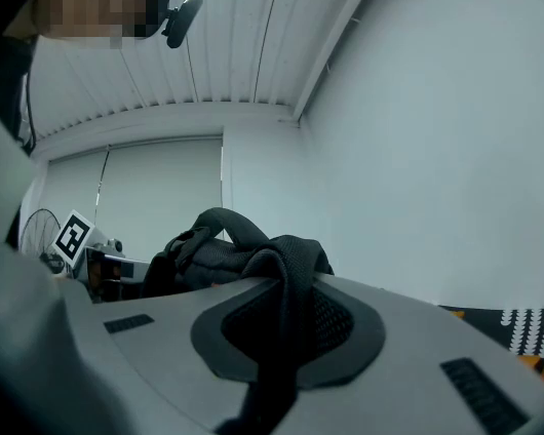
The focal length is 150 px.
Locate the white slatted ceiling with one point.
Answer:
(223, 32)

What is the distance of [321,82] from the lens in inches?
48.80

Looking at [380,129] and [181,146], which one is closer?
[380,129]

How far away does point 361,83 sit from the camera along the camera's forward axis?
0.771 meters

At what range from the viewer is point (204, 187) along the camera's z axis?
169.9 centimetres

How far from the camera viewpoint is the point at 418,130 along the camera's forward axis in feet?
1.653

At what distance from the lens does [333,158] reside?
1.302 m

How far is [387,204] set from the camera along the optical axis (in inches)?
31.74

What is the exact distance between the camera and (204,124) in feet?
5.126

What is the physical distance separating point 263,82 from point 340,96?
35.41 inches

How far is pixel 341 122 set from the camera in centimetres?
109.7

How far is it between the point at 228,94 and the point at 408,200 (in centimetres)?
204.4

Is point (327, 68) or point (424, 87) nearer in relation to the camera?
point (424, 87)

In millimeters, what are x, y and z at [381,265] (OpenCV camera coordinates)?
(727, 348, 893)

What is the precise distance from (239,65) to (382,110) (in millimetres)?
1418

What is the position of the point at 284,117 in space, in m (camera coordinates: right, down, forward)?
(0.132, -1.250, 1.707)

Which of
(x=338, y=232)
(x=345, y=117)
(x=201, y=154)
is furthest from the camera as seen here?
(x=201, y=154)

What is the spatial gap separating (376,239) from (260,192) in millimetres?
1136
